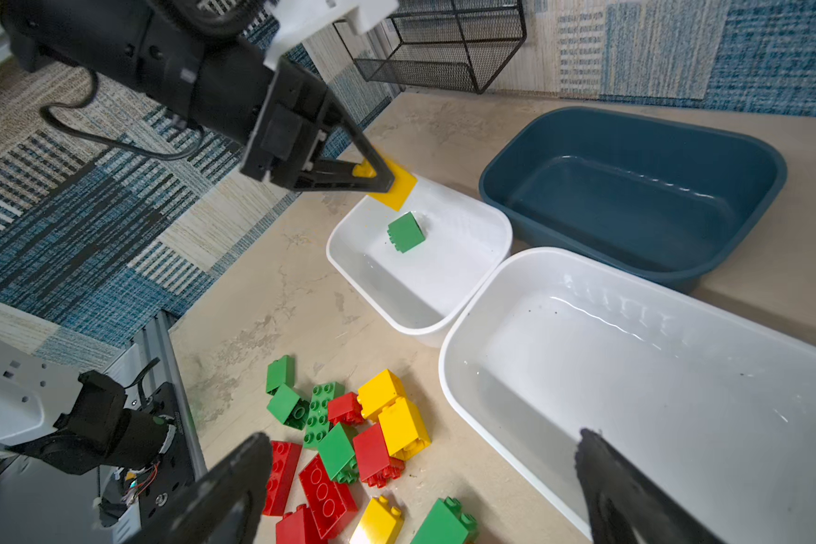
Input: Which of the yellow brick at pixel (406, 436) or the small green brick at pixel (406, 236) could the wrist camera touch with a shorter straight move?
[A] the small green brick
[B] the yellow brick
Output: B
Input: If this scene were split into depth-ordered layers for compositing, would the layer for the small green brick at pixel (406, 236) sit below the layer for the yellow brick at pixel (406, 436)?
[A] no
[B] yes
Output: B
